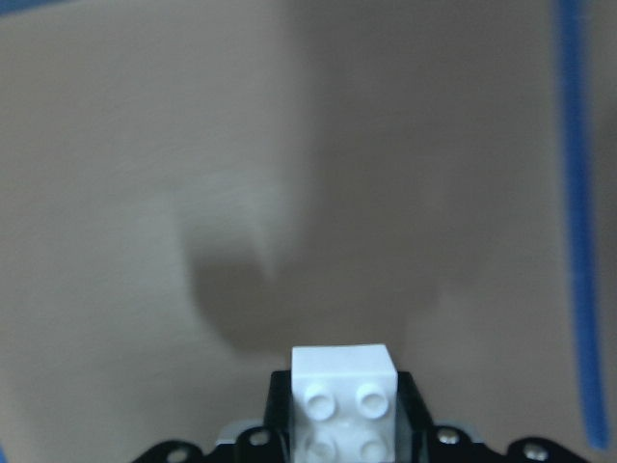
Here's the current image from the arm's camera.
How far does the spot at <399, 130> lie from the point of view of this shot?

16.3cm

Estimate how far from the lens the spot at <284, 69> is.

15.7cm

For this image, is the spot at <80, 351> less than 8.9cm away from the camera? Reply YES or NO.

NO

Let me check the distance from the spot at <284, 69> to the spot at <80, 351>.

13.3cm

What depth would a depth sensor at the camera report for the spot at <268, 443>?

11.0cm

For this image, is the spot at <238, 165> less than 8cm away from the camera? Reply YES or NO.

NO

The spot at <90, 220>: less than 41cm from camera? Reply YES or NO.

YES

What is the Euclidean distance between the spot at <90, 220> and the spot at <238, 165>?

5.9cm

